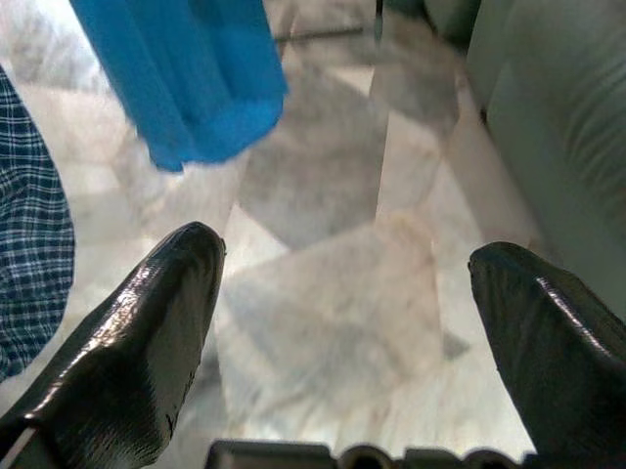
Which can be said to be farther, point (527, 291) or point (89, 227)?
point (89, 227)

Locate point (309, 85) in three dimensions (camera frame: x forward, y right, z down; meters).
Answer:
(1.016, -0.012, -0.374)

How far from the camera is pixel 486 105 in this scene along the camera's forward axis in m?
0.869

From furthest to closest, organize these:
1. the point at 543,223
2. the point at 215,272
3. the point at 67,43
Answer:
the point at 67,43, the point at 543,223, the point at 215,272

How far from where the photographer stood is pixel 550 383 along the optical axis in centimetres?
7.2

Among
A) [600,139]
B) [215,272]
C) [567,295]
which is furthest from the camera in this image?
[600,139]

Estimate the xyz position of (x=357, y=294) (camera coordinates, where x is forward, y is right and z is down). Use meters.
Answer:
(0.774, 0.084, 0.124)

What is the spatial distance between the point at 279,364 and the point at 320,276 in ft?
0.609

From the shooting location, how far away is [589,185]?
59.1 cm

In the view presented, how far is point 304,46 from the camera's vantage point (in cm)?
108.1

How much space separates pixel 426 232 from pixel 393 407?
356 mm

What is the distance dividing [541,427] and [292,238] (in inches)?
29.63

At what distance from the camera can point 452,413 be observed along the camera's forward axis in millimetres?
680

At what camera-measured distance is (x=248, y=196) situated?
0.865 meters

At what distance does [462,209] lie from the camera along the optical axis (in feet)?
2.830

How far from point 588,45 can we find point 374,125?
473 mm

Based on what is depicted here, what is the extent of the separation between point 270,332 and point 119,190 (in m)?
0.461

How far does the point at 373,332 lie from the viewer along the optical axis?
74.0cm

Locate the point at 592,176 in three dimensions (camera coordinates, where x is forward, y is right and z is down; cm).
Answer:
(57.9, 40.8, -8.0)

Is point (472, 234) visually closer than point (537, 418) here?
No

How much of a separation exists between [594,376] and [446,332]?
0.734m

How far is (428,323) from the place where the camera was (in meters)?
0.752
